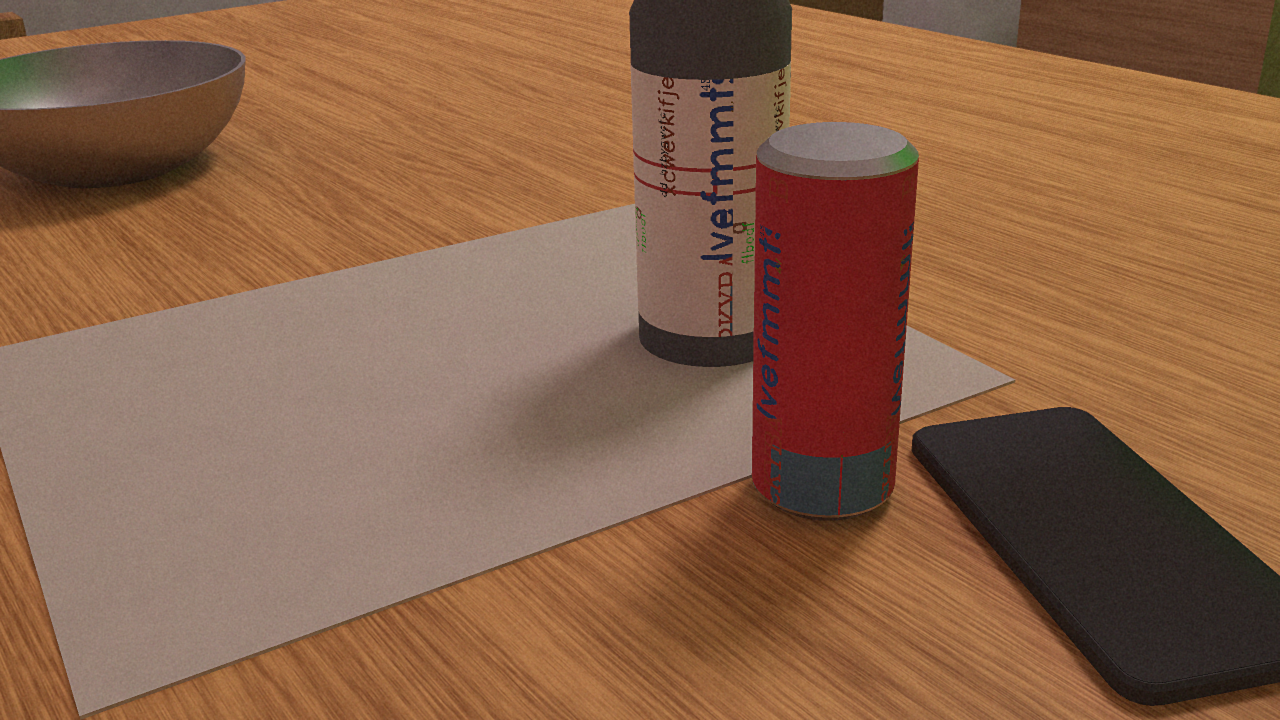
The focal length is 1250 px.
Give me the direct distance from the spot at (807, 481) to the phone at pixel (1113, 553).
A. 0.380m
B. 0.727m
C. 0.104m
D. 0.199m
C
The bowl at pixel (114, 127) and the can at pixel (830, 315): distance?
A. 0.241m
B. 0.362m
C. 0.544m
C
The can at pixel (830, 315) closer than the bowl at pixel (114, 127)?
A. Yes
B. No
A
farther from camera: the spot at (709, 240) or the spot at (904, 633)?
A. the spot at (904, 633)
B. the spot at (709, 240)
B
By what amount is the spot at (237, 25) deeper than the spot at (251, 103)?
A. 0.155m
B. 0.041m
C. 0.301m
D. 0.080m
C
Depth to the phone at pixel (1113, 553), please.
A. 0.228m
B. 0.415m
B
Given 0.8m, is the spot at (807, 481) nearer the camera than that?
A. Yes
B. No
A
